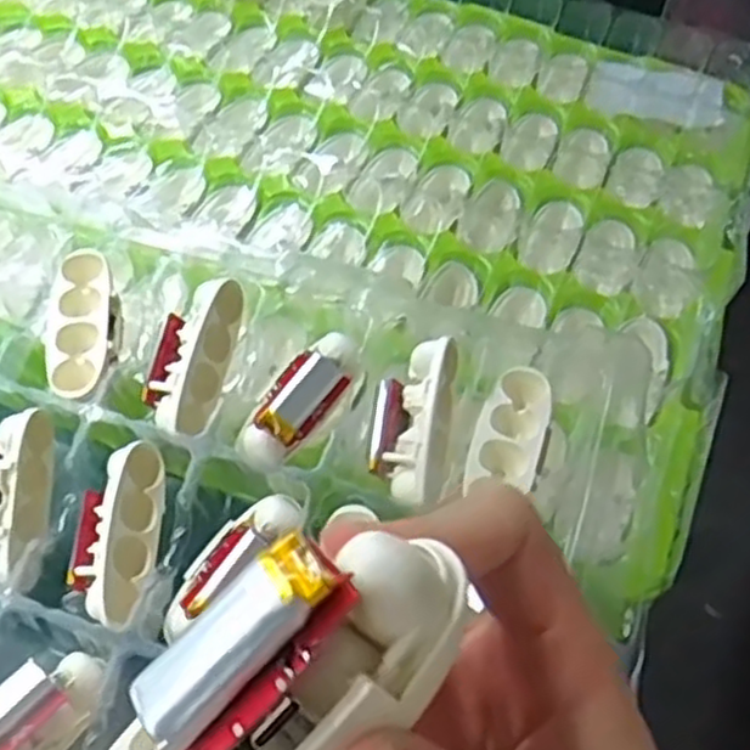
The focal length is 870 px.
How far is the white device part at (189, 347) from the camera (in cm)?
33.4
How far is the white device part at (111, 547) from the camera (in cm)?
30.7
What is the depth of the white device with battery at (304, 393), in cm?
32.1
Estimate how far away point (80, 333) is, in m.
0.331
